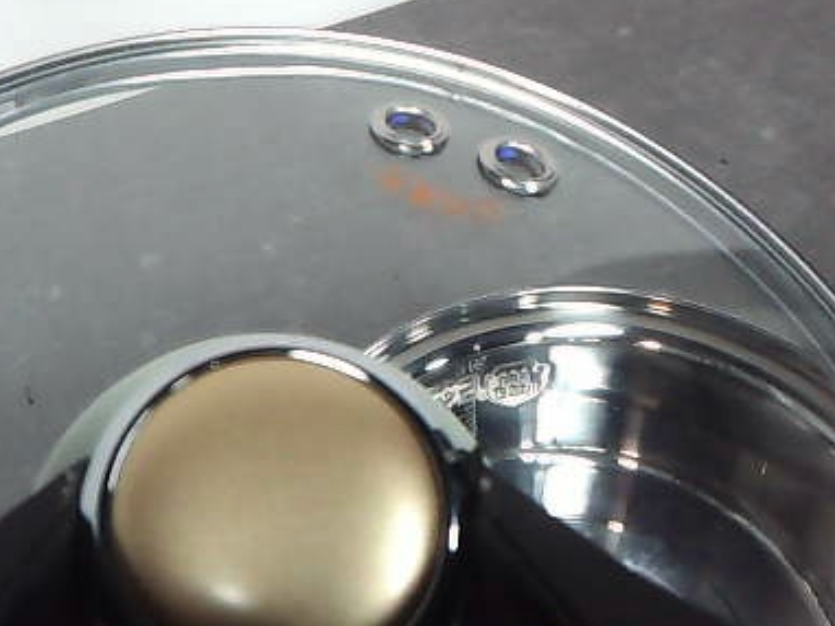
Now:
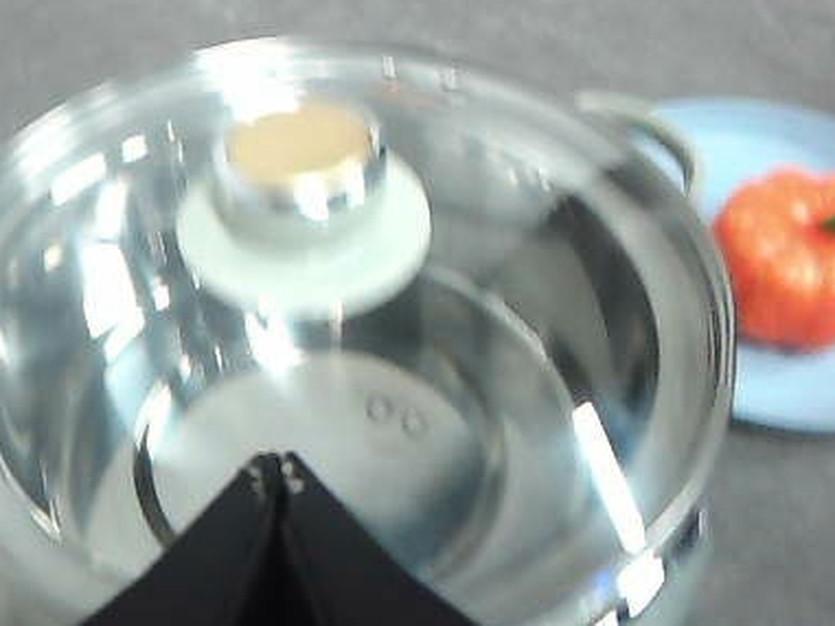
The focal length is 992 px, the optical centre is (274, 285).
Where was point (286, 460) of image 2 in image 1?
on the gripper
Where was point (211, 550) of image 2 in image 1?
on the gripper
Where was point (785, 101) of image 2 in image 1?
out of view
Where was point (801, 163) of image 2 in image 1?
out of view
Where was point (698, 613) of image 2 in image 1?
out of view
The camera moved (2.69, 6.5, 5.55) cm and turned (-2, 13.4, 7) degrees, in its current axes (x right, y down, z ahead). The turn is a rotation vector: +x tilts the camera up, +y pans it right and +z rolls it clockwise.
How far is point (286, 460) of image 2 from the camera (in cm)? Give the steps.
Match in image 1: it moves with the camera, so can't triangulate
Depth ≈ 13.2 cm
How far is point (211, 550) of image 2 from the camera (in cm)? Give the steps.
Match in image 1: it moves with the camera, so can't triangulate
Depth ≈ 10.1 cm
